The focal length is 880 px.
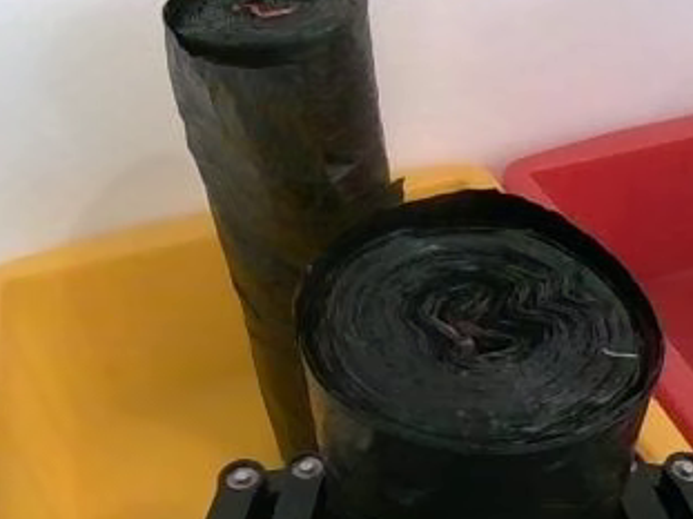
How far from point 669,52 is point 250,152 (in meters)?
0.21

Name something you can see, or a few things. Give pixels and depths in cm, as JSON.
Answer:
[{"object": "garbage bag", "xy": [477, 330], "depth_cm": 11.7}]

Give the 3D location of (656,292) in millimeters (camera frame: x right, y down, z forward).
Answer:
(125, 13, 345)

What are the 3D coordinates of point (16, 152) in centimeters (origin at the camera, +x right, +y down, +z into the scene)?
(-10.4, -3.4, 29.2)

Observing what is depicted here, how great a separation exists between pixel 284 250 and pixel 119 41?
112mm

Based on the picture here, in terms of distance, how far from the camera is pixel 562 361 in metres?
0.11

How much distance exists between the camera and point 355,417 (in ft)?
0.36

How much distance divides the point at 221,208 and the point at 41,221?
4.63 inches

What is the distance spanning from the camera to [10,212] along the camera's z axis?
0.30 m

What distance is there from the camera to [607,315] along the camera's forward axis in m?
0.12

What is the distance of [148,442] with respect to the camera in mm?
313

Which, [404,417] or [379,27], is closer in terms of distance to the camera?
[404,417]

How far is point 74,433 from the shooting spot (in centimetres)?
31.0

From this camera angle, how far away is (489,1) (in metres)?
0.31

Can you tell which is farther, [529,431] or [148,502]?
[148,502]

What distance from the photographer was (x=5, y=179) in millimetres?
296

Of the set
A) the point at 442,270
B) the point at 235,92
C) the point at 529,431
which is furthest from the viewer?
the point at 235,92
